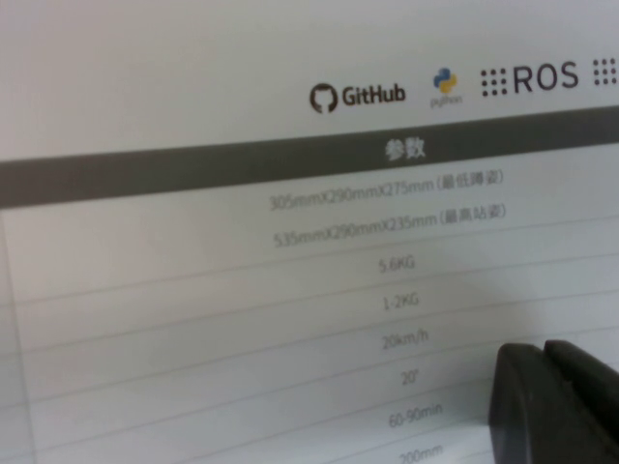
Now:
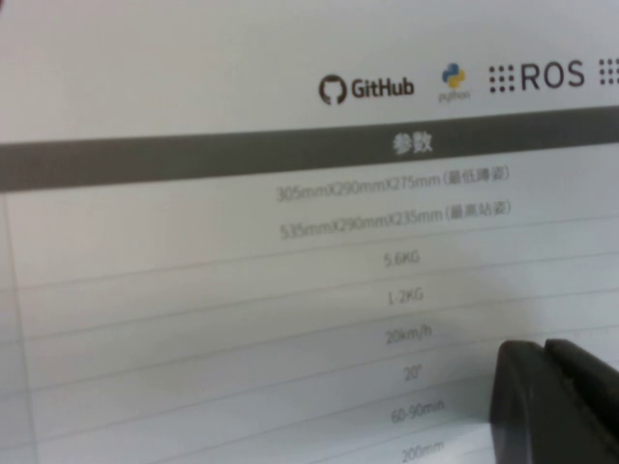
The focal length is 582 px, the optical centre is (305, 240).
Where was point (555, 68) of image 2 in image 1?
[548, 70]
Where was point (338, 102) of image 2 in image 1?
[330, 111]
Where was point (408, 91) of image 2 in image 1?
[399, 97]
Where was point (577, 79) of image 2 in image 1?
[571, 80]
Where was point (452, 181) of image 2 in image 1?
[445, 185]
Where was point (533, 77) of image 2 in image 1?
[526, 80]
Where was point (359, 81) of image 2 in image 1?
[350, 89]
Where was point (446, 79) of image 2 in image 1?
[437, 84]
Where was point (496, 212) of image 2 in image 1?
[491, 215]
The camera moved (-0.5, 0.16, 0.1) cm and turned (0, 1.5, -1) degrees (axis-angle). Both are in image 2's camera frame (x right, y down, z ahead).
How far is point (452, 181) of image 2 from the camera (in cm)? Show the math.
In image 1: (445, 185)
Lens distortion: small
Without the rotation = (445, 185) rotated by (0, -1.5, 1) degrees = (430, 188)
Disparity in x = 430 - 452 = -22 px
Pixels from centre = 430 - 305 = 125 px
Depth = (focal length * move right - pixels from centre * move ahead) / disparity = (582 * (-0.5) - 125 * 0.1) / (-22) = (-291 - 12.5) / (-22) = -303.5 / (-22) = 13.8 cm
